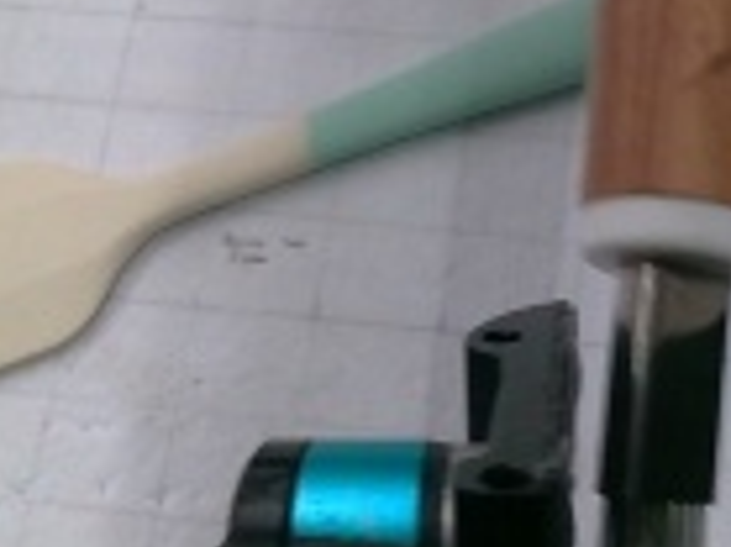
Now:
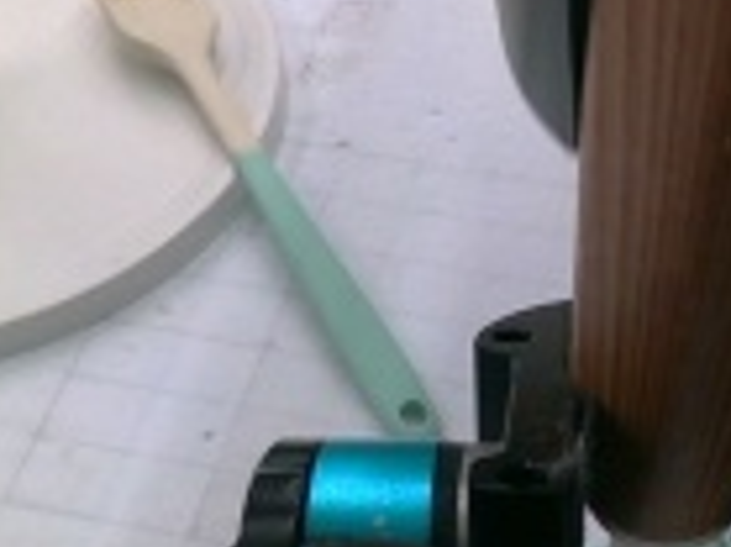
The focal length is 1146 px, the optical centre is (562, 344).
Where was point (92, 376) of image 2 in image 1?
out of view
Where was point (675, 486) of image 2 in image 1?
on the gripper
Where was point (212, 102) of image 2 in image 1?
out of view
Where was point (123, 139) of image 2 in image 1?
out of view
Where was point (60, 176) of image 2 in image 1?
out of view
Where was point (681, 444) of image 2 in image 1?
on the gripper
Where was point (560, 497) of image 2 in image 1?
on the gripper
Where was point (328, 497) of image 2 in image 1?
on the gripper
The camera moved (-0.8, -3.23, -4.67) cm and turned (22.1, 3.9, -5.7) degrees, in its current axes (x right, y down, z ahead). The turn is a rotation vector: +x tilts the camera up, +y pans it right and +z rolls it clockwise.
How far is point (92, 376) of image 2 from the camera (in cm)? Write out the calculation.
In image 1: out of view, so can't triangulate
Estimated depth ≈ 30.3 cm
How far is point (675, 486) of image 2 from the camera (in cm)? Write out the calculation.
In image 1: it moves with the camera, so can't triangulate
Estimated depth ≈ 9.0 cm
